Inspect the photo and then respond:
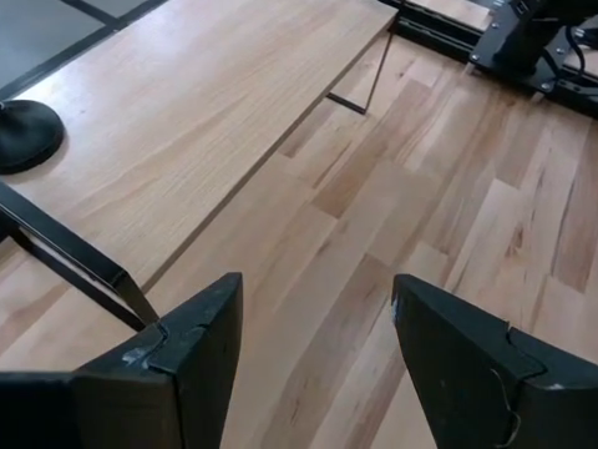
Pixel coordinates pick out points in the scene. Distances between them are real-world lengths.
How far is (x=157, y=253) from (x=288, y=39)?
0.836 feet

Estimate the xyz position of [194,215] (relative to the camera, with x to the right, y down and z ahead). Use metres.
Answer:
(-0.072, -0.006, 0.276)

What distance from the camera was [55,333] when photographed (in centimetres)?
36.2

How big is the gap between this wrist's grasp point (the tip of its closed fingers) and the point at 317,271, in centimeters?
32.0

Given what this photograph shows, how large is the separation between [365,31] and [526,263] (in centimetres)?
31.0

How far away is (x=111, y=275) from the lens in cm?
21.3

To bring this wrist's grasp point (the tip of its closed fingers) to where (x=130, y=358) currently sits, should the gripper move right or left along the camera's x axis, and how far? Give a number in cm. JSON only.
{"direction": "left", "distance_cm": 3.2}

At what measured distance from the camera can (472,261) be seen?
45.6 centimetres

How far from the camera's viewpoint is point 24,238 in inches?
15.29

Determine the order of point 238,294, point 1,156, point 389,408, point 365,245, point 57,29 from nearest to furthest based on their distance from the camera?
point 238,294
point 1,156
point 389,408
point 365,245
point 57,29

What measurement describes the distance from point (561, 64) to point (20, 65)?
2048 mm

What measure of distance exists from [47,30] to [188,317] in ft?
7.801

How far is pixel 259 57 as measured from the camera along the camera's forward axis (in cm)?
37.4

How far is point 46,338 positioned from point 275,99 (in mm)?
301

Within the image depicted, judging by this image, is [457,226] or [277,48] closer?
[277,48]

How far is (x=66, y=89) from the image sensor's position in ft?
1.061

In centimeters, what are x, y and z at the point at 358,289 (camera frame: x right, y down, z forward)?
(6.1, 6.8, 42.2)

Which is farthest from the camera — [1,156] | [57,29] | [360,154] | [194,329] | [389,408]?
[57,29]

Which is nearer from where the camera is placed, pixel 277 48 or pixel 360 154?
pixel 277 48

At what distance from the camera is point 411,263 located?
1.464 ft

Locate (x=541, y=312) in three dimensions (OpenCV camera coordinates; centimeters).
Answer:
(25.5, 9.3, 43.2)

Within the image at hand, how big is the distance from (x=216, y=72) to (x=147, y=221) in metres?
0.161

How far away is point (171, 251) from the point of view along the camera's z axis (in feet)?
0.852

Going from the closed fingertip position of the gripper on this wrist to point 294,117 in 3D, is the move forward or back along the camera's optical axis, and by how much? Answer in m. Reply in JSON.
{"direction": "forward", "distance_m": 0.226}

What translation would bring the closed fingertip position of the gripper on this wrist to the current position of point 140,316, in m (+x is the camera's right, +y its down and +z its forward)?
(-0.112, 0.041, 0.155)

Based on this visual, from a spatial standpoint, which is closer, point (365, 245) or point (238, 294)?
point (238, 294)

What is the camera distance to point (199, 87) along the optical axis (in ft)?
1.124
